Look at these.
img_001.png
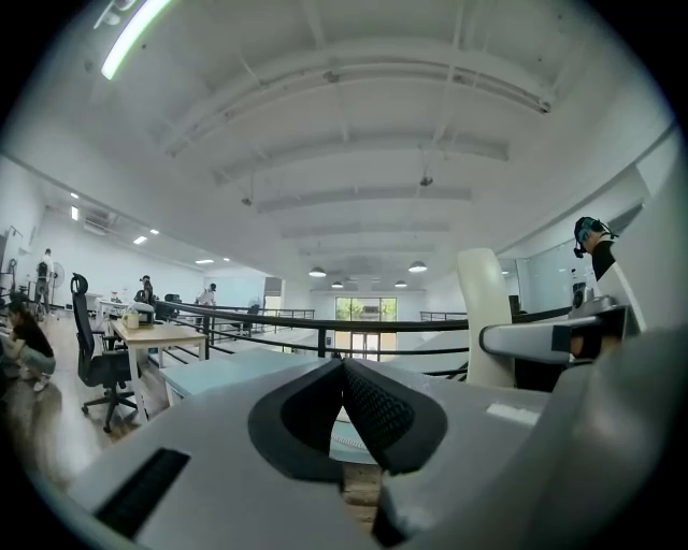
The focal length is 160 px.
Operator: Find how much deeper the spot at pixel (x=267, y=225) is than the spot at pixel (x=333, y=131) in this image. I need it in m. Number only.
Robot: 2.60
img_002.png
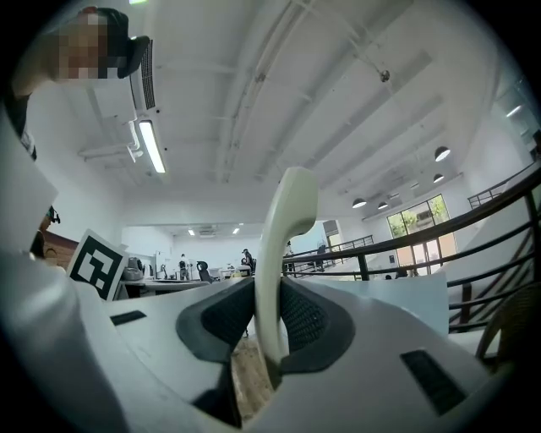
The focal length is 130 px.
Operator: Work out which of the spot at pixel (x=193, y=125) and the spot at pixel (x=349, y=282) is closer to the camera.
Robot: spot at pixel (x=349, y=282)
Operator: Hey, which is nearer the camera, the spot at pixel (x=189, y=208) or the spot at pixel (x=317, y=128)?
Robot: spot at pixel (x=317, y=128)
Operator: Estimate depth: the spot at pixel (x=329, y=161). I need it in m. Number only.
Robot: 4.02
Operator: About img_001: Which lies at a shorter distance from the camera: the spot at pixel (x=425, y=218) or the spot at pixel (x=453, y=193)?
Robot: spot at pixel (x=453, y=193)
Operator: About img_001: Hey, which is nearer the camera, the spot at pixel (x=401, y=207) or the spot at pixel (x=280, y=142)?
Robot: spot at pixel (x=280, y=142)
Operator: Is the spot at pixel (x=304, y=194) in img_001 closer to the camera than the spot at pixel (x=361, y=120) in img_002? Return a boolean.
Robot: false
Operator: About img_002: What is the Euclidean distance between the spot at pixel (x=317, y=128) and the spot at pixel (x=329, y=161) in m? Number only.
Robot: 1.51
